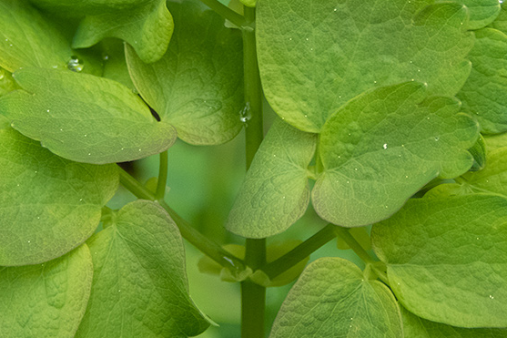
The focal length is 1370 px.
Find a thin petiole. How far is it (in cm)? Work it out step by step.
Pixel: (187, 228)
Endpoints: (120, 174), (244, 274)
Apparent span = √((244 - 120)² + (274 - 174)²) = 159 px
True span ≈ 2.0 cm
Depth = focal length × true span / apparent span = 1370 × 2.0 / 159 = 17.2 cm
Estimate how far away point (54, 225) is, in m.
0.163
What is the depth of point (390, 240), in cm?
16.4
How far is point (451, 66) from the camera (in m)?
0.158
